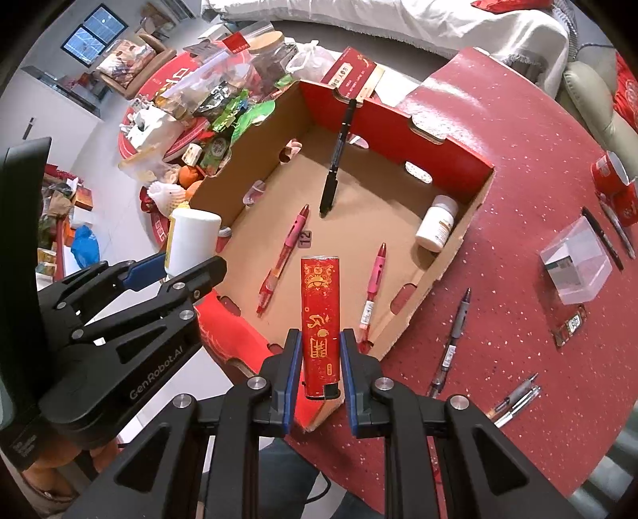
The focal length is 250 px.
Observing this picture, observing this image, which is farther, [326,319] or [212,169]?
[212,169]

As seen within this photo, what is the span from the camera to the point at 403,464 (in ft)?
0.145

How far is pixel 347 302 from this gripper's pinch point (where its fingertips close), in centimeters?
14.7

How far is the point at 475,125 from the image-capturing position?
26.4 centimetres

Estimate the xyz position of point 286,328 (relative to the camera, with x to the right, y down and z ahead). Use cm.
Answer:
(-4.3, 6.4, 28.7)

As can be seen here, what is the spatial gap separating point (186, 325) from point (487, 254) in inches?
11.84

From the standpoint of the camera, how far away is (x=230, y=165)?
261 mm

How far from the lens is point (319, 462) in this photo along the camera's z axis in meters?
0.261

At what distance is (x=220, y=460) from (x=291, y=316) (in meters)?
0.244

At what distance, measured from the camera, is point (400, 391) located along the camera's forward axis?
72 millimetres

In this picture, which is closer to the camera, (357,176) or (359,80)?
(357,176)

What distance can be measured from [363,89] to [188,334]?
66.9 centimetres

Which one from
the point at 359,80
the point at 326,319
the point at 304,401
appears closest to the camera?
the point at 326,319

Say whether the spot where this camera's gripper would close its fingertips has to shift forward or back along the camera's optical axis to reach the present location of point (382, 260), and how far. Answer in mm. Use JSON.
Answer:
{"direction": "forward", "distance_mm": 134}

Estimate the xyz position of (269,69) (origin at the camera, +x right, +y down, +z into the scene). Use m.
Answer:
(-0.147, -0.563, 0.498)

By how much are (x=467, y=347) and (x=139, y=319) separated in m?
0.300

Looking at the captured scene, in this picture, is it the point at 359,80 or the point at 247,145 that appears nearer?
the point at 247,145

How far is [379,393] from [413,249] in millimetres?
219

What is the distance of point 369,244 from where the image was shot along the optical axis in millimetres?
276

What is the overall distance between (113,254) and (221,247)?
1483 millimetres

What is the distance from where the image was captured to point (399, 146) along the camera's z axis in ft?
0.809

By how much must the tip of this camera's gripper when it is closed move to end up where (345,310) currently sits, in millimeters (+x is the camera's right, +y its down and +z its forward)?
(24, 4, 144)

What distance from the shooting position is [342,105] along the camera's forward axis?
0.781ft

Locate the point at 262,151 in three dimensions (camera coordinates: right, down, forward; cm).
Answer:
(-7.8, -15.7, 28.6)

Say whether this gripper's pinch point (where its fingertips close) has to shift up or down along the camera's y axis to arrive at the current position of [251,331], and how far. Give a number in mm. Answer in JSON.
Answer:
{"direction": "down", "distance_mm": 33}

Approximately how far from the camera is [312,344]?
0.370ft

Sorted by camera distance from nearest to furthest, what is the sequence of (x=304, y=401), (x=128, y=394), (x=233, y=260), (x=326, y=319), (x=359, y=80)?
(x=128, y=394) → (x=326, y=319) → (x=304, y=401) → (x=233, y=260) → (x=359, y=80)
